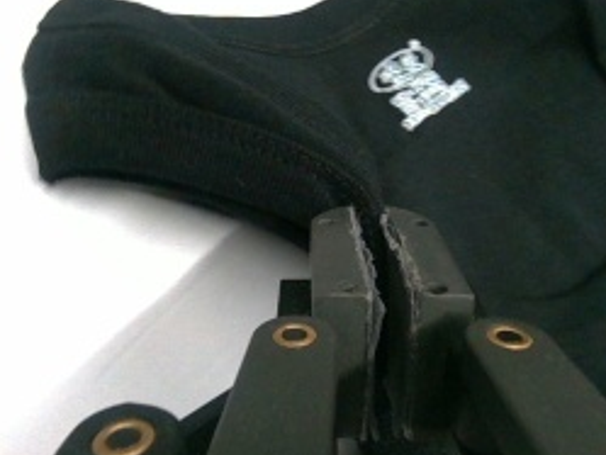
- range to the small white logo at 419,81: 159 mm
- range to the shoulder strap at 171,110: 106 mm
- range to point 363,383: 79 mm
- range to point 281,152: 107 mm
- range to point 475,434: 71 mm
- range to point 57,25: 112 mm
